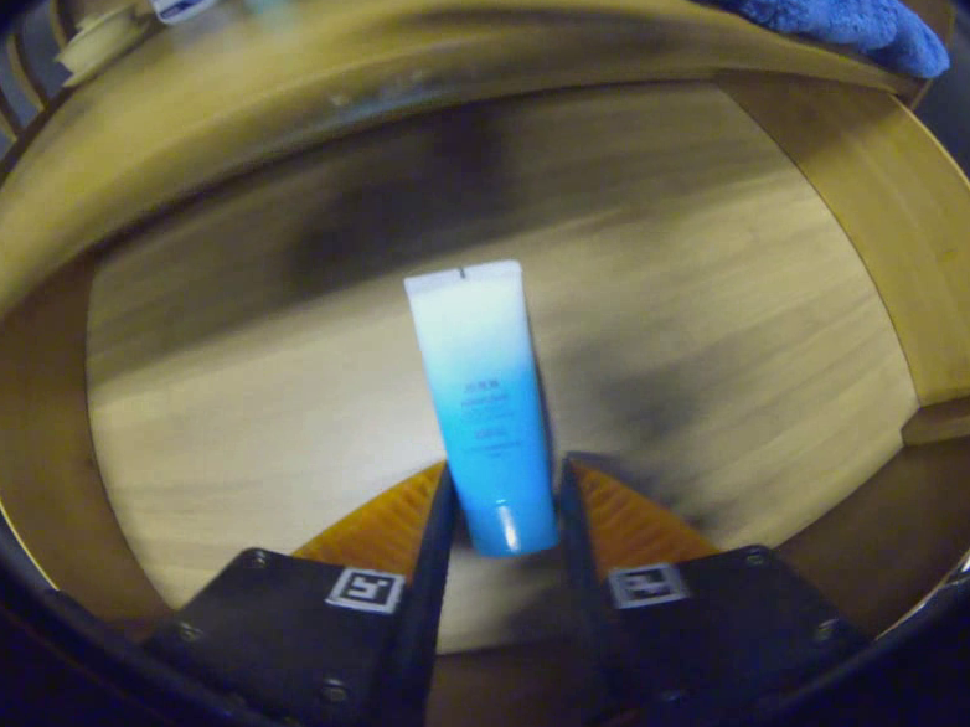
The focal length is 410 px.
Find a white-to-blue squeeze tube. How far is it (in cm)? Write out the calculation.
Pixel: (483, 388)
Endpoints: (436, 421), (544, 402)
Apparent size = sqrt((544 - 436)**2 + (421 - 402)**2) = 110 px
Real size ~ 3.6 cm
Distance from the camera = focal length * real size / apparent size = 410 * 3.6 / 110 = 13.4 cm
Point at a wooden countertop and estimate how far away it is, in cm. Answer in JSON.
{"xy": [402, 41], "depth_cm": 5.9}
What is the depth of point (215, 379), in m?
0.16
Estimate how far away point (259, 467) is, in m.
0.15
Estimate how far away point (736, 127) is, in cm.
20.6
